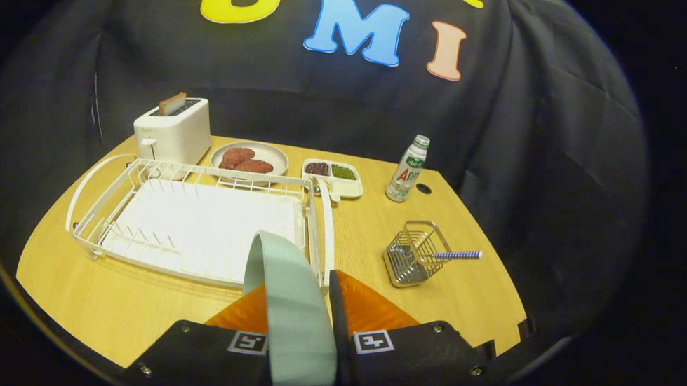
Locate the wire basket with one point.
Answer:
[412, 253]

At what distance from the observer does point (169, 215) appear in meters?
0.327

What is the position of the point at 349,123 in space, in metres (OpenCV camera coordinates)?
(0.027, -0.289, 0.803)

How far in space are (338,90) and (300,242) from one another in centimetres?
60.5

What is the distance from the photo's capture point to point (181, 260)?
0.884ft

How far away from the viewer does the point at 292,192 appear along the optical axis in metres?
0.496

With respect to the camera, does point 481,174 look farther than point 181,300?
Yes

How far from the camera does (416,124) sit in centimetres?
86.2

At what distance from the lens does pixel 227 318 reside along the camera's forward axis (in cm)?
7.7

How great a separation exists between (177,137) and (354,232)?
1.394 feet

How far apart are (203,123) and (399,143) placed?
2.355ft

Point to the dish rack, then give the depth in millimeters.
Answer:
(191, 225), 332 millimeters

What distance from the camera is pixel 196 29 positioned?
0.431 meters

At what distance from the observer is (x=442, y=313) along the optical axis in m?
0.322

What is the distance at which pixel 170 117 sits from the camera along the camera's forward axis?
35.3cm

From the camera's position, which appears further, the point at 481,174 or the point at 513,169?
the point at 481,174

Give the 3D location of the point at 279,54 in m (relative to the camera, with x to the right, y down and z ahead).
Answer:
(-0.191, -0.511, 0.588)

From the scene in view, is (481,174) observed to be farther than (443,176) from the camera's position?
No

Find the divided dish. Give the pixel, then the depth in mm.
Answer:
(332, 176), 586 mm

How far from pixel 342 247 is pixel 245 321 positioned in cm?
33.6
